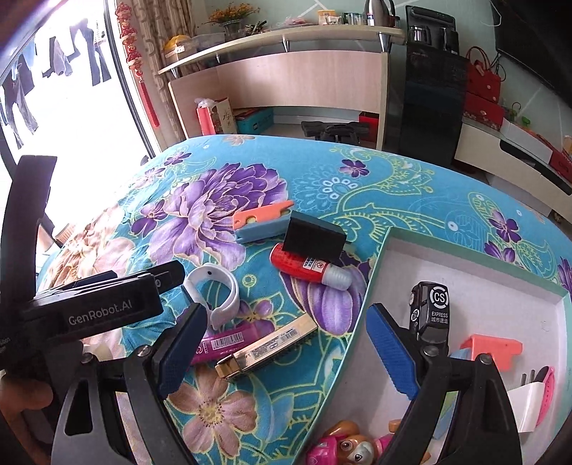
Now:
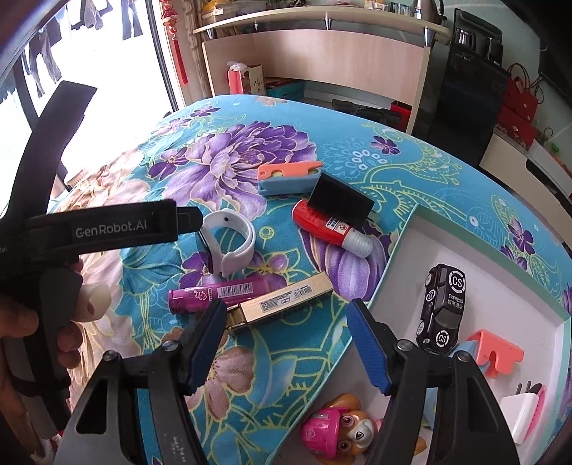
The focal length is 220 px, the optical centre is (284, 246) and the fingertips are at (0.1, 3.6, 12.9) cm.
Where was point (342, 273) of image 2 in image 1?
[326, 308]
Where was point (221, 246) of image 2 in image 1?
[208, 301]
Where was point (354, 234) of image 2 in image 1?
[331, 269]
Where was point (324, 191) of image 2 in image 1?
[296, 234]
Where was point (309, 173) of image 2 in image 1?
[281, 214]
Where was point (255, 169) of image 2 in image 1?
[231, 216]
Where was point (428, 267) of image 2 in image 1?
[410, 285]
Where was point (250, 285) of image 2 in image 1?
[240, 335]
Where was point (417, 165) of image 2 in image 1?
[388, 182]
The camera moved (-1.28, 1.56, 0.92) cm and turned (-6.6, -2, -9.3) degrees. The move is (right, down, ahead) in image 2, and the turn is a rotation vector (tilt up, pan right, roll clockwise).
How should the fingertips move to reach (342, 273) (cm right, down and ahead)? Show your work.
Same point in image 1: (326, 308)
Lens distortion: small
Corrected for the turn = (326, 308) rotated by (6.6, 2, 9.3) degrees = (324, 288)
Parallax in x = 324 - 342 = -18 px
Pixels from centre = 324 - 284 = 40 px
Depth = (focal length * move right - pixels from centre * move ahead) / parallax = (220 * (-1.28) - 40 * 0.92) / (-18) = (-281.6 - 36.8) / (-18) = -318.4 / (-18) = 17.7 cm
Right of the camera: about 4.8 cm
Down from the camera: about 2.3 cm
Offset = (right, down, depth) - fingertips = (4.8, 2.3, 17.7) - (0.1, 3.6, 12.9) = (4.7, -1.3, 4.8) cm
Would closing now pinch that exact spot? no
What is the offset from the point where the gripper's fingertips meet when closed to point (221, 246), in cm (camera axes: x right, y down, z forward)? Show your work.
Same point in image 1: (208, 301)
Lens distortion: too large to triangulate
Depth by eye: about 18.8 cm
Right of the camera: about -5.6 cm
Down from the camera: about 0.0 cm
Offset = (right, down, depth) - fingertips = (-5.6, 0.0, 18.8) - (0.1, 3.6, 12.9) = (-5.7, -3.6, 5.9) cm
Would closing now pinch that exact spot? no
